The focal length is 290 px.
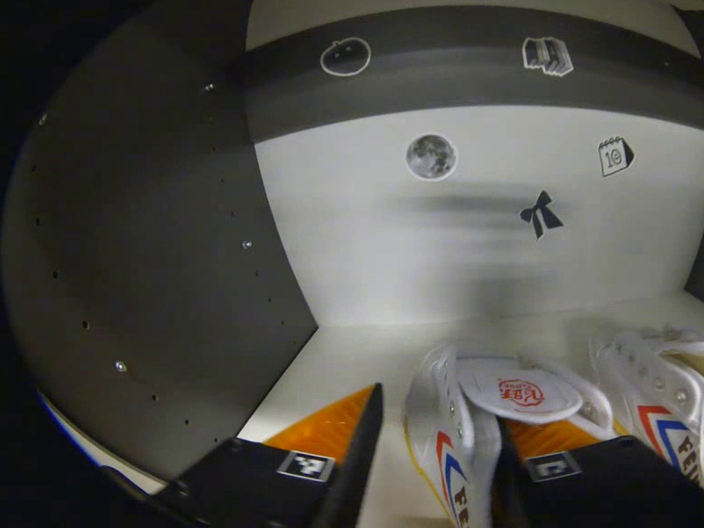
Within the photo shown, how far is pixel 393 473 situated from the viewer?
0.134 m

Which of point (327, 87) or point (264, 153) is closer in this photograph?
point (327, 87)

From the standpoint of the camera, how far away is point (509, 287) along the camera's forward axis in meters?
0.250

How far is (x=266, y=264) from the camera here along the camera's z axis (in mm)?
269

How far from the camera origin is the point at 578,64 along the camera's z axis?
0.398ft

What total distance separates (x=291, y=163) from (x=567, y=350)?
309mm

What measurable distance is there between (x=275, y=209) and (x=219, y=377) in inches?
6.95

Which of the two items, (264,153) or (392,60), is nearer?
(392,60)

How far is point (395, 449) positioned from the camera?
15.3 centimetres

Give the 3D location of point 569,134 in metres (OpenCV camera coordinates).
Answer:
(0.163, -0.123, 0.159)

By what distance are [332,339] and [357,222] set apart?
149 millimetres

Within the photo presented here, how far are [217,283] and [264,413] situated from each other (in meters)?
0.125

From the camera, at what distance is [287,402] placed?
8.77 inches

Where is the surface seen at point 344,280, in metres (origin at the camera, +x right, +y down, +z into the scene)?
(-0.008, 0.019, 0.297)

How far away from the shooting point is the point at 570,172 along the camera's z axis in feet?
0.578

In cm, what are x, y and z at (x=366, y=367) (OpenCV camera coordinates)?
(0.9, 10.8, 25.1)

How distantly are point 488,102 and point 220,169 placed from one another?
217 millimetres

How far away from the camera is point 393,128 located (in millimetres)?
205

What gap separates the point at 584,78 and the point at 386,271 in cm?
27.2

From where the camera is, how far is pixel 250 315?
0.782 ft
